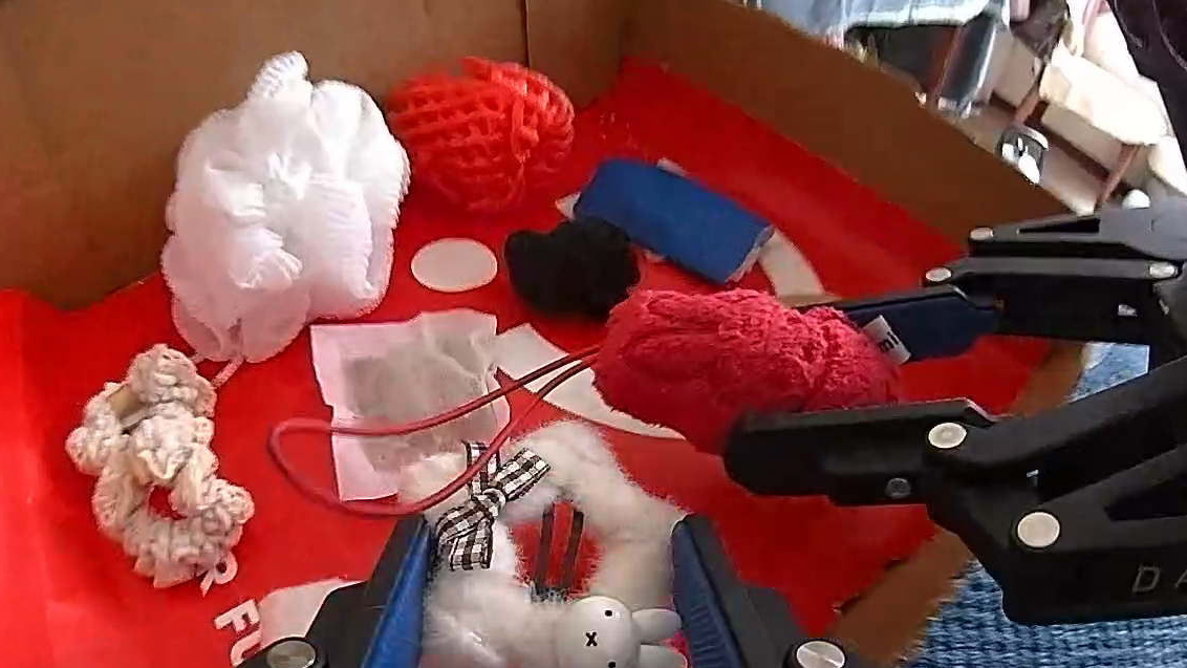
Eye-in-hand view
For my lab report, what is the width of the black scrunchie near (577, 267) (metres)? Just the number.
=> 0.041
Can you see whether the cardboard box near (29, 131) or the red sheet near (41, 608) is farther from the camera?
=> cardboard box
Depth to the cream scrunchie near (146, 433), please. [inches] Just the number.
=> 5.7
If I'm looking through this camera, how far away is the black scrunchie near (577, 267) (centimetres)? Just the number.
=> 20.5
